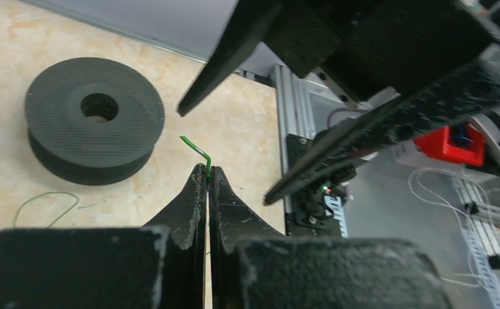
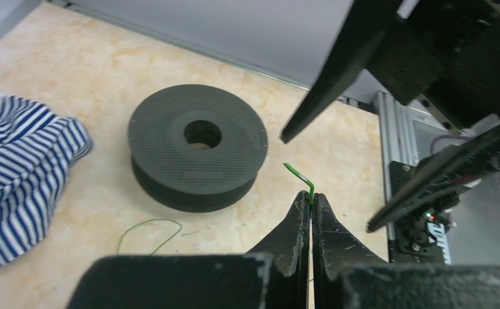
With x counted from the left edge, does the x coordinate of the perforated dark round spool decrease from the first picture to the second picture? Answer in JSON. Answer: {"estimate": "no"}
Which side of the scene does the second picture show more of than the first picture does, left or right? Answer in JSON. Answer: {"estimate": "left"}
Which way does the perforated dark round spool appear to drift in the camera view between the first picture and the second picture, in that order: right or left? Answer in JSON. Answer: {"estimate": "right"}
